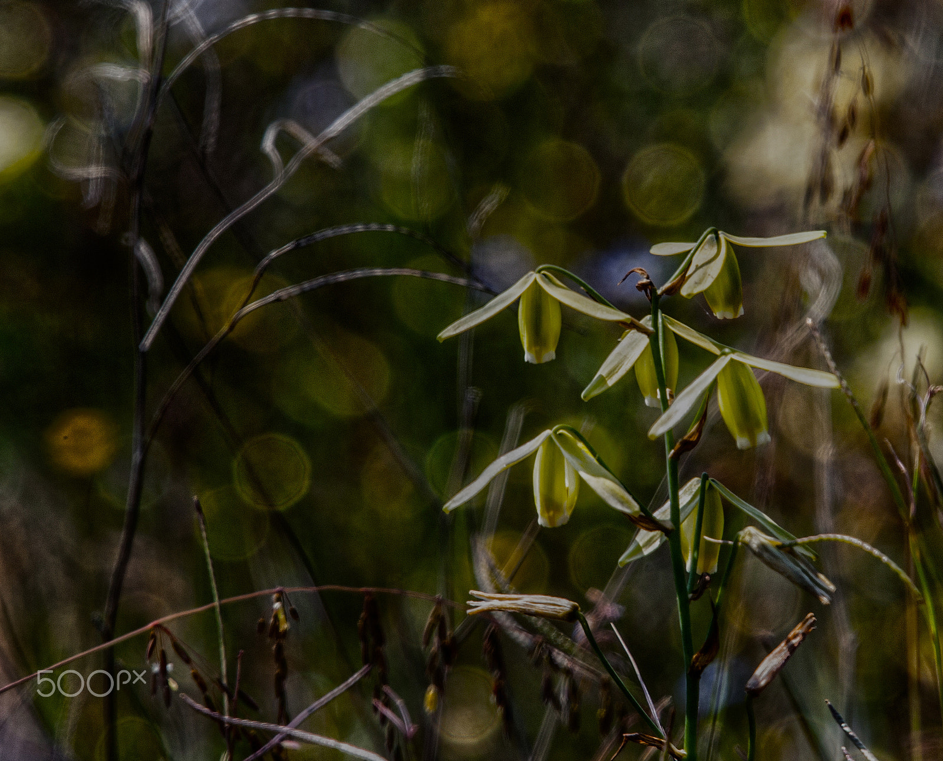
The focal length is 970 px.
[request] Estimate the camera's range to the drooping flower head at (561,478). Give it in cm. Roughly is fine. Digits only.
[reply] 20
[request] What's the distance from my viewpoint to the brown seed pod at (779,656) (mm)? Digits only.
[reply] 188
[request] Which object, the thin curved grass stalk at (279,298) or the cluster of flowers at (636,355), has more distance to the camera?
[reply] thin curved grass stalk
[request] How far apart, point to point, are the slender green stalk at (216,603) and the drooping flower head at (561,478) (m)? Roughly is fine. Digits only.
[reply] 0.09
